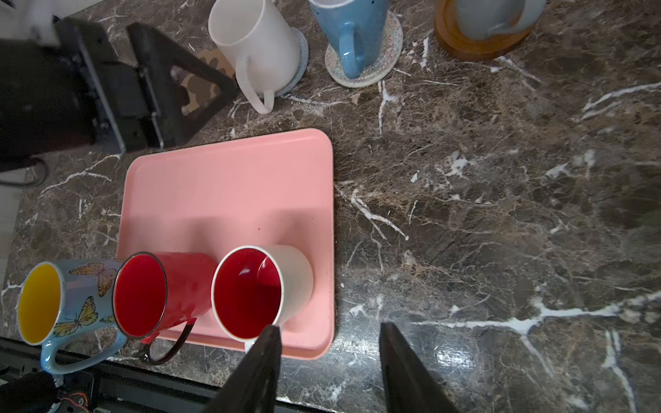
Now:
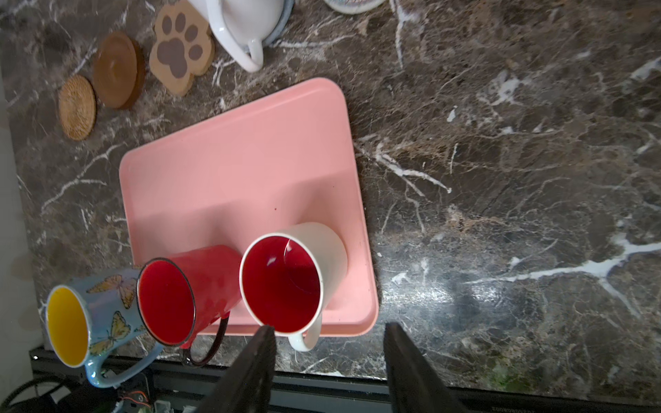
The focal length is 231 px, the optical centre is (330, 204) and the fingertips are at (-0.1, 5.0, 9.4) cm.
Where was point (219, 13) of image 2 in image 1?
[245, 64]
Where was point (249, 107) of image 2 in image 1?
[253, 140]
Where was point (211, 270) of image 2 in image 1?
[188, 274]
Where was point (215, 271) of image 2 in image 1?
[191, 275]
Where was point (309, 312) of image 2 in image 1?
[266, 323]
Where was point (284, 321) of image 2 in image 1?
[244, 329]
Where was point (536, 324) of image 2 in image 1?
[469, 372]
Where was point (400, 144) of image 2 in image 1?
[372, 192]
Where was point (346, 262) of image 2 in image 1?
[312, 287]
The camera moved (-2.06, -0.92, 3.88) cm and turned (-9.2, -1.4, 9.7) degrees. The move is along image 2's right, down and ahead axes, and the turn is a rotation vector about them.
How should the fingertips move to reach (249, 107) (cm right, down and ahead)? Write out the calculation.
Match in image 1: (253, 140)
Lens distortion: small
Without the rotation = (253, 140) rotated by (9.2, 1.4, -9.7) degrees = (242, 113)
Parallax in x = 242 − 249 = -7 px, too small to triangulate
Depth by eye ≈ 28.4 cm
Right of the camera ≈ -10.1 cm
Down from the camera ≈ -11.2 cm
Offset = (right, down, depth) − fingertips = (-10.1, -11.2, 28.4) − (-0.1, 5.0, 9.4) = (-10.0, -16.2, 19.0) cm
Between the fingers? no
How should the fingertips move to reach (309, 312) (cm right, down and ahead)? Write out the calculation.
Match in image 1: (266, 323)
Lens distortion: small
Without the rotation = (266, 323) rotated by (9.2, 1.4, -9.7) degrees = (293, 287)
Parallax in y = 287 − 312 = -25 px
Pixels from centre = 287 − 204 = 83 px
Depth = (focal length × move down − pixels from centre × move ahead) / parallax = (231 × (-0.92) − 83 × 3.88) / (-25) = (-212.52 − 322.04) / (-25) = -534.56 / (-25) = 21.4 cm
Right of the camera ≈ -2.0 cm
Down from the camera ≈ 9.4 cm
Offset = (right, down, depth) − fingertips = (-2.0, 9.4, 21.4) − (-0.1, 5.0, 9.4) = (-1.9, 4.4, 12.0) cm
Between the fingers? no
